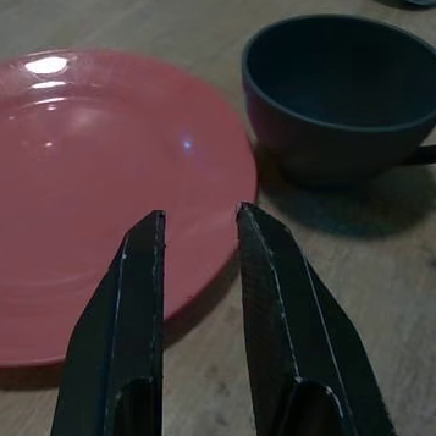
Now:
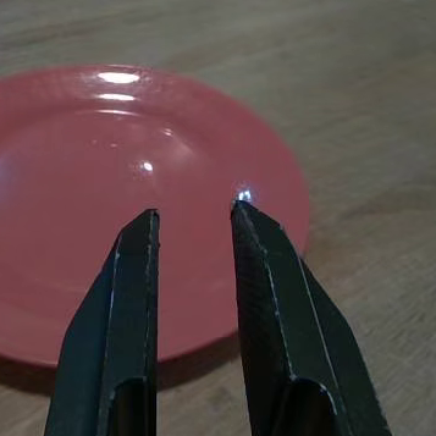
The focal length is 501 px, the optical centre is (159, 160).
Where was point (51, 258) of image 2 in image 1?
[35, 261]
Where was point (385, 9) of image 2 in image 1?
out of view
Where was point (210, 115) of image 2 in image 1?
[120, 76]
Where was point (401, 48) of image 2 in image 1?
out of view
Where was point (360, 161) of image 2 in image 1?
hidden
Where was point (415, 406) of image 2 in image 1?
[381, 257]
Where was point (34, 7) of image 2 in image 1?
out of view
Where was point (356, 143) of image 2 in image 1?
hidden
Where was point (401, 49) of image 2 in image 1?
out of view
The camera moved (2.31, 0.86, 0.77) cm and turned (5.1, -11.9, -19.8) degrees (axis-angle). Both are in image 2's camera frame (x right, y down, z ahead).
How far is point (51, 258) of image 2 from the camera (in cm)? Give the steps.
In image 1: (35, 261)
Lens distortion: small
Without the rotation = (35, 261) rotated by (-5.1, 11.9, 19.8) degrees = (105, 273)
Shift in x = 105 − 51 = 54 px
Pixels from centre = 105 − 159 = -54 px
Depth = (focal length × move right − pixels from centre × move ahead) ÷ shift = (501 × 2.31 − (-54) × 0.77) ÷ 54 = (1157.31 − (-41.58)) ÷ 54 = 1198.89 ÷ 54 = 22.2 cm
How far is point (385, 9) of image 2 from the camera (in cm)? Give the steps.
In image 1: out of view, so can't triangulate
Depth by eye ≈ 53.3 cm
